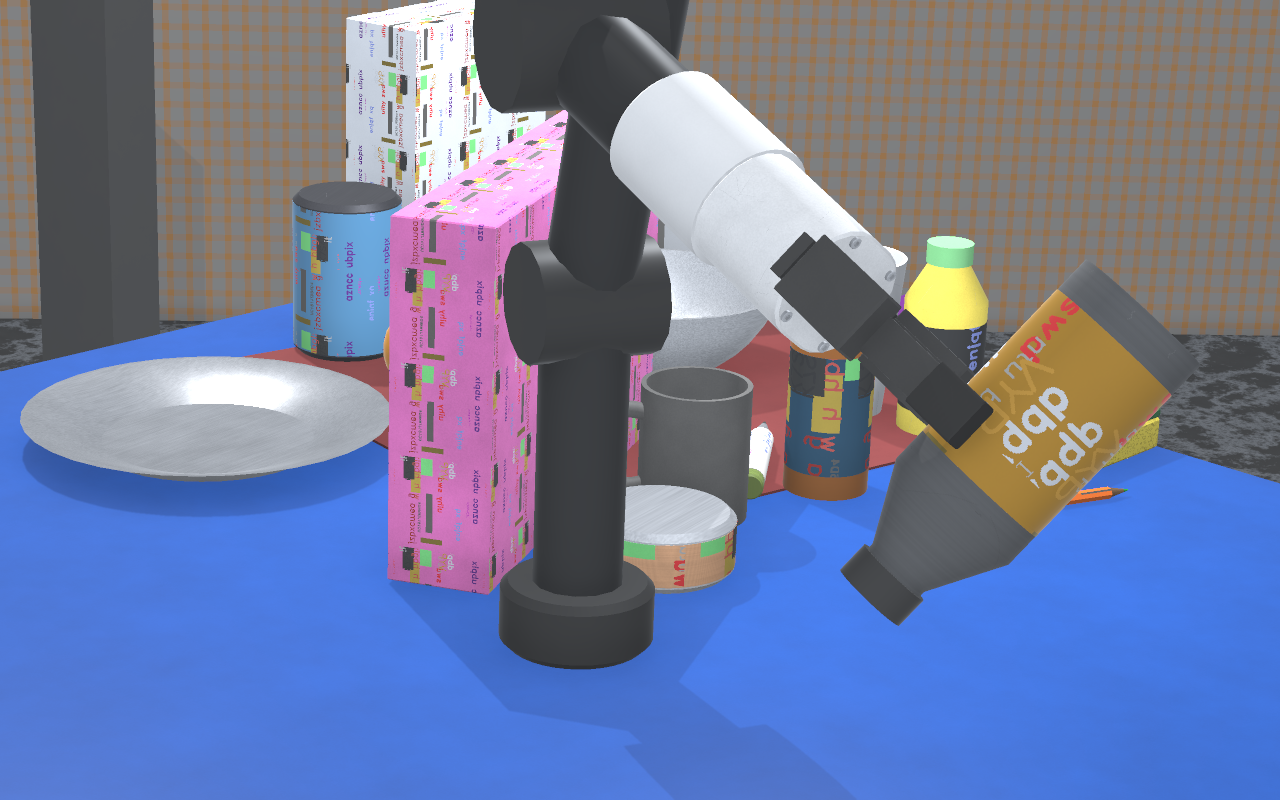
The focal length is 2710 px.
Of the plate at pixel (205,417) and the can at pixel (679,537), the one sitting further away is the plate.
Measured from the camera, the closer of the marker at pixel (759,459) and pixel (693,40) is the marker at pixel (759,459).
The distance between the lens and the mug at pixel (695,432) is 155 cm.
